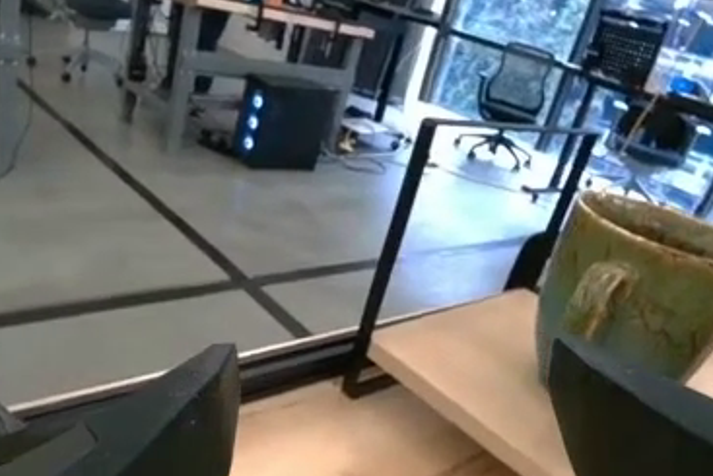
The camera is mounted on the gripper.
<question>How far off is the olive mug at x=645, y=282 from whoever took this picture? Round it.</question>
<answer>31 cm.</answer>
<question>What side-to-side motion aligns the claw with the olive mug at x=645, y=282? Round it.</question>
<answer>14 cm right.</answer>
